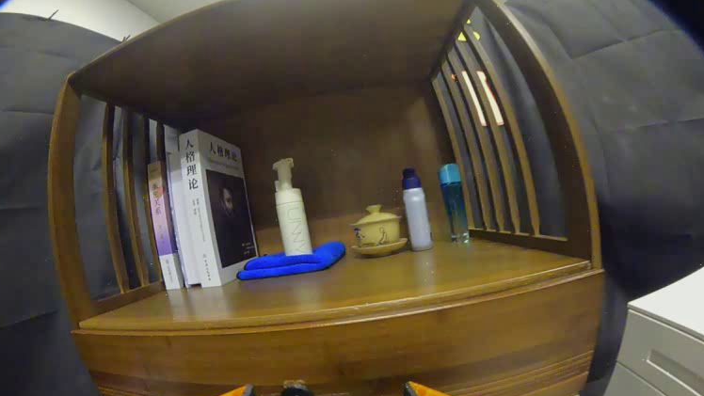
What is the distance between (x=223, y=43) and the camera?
0.354 m

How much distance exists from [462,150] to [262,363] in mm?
490

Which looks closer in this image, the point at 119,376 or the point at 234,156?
the point at 119,376

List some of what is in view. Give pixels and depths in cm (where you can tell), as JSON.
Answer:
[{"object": "folded blue cloth", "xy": [293, 261], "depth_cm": 41.6}, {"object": "countertop", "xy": [373, 286]}, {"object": "white pump bottle", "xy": [292, 210], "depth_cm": 47.8}, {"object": "blue bottle", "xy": [454, 203], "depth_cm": 48.2}, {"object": "saucer", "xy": [380, 249], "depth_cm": 43.8}]

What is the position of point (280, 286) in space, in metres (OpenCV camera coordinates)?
(-0.082, 0.115, 0.332)

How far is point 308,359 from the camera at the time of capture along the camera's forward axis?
0.195 metres

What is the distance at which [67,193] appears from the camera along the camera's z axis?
254 mm

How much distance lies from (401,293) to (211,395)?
0.197 m

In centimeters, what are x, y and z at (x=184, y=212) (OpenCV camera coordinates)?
(-25.2, 1.4, 42.0)

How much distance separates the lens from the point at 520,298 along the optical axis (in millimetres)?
193

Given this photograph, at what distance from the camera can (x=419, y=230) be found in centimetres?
45.0

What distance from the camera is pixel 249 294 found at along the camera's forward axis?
30.4 centimetres

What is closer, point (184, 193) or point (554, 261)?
point (554, 261)

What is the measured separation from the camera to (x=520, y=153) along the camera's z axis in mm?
318

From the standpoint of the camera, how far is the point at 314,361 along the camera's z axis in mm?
195

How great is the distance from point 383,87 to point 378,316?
0.545 metres

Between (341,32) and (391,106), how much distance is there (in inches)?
9.36

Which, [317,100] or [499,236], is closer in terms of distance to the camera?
[499,236]
